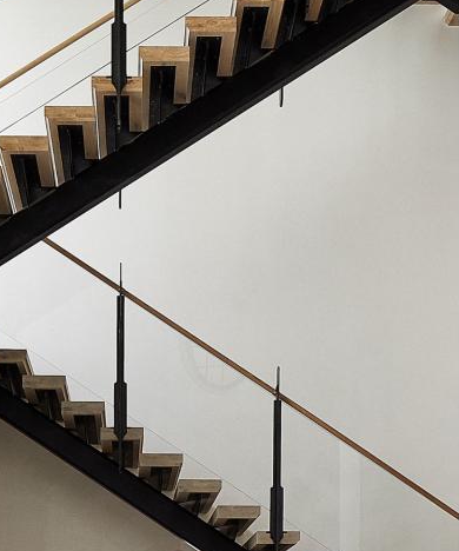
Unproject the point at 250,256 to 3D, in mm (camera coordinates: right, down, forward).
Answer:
(152, -140, 10148)

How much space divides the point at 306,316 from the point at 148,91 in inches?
126

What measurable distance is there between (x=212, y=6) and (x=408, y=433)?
3958 mm

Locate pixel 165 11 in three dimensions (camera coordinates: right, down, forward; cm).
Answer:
(-35, -140, 736)

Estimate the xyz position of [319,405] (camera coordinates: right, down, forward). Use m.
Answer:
(0.67, 0.96, 9.97)

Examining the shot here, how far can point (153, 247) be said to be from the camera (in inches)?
398

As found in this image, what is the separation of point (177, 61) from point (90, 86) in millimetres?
598

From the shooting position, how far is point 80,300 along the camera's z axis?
9.12 meters

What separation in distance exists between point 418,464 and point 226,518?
6.62ft

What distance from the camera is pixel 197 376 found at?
880 centimetres

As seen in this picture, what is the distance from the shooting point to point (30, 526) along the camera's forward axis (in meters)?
9.43

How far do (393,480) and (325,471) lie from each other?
19.5 inches

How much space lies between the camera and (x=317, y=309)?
10.1 metres

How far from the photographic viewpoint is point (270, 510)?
8.59 meters

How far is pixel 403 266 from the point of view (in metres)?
10.2

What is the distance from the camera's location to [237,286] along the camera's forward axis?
10.1m

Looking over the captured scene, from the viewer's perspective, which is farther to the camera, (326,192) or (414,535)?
(326,192)

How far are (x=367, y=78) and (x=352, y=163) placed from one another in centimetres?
66

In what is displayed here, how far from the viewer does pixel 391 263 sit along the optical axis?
10.2m
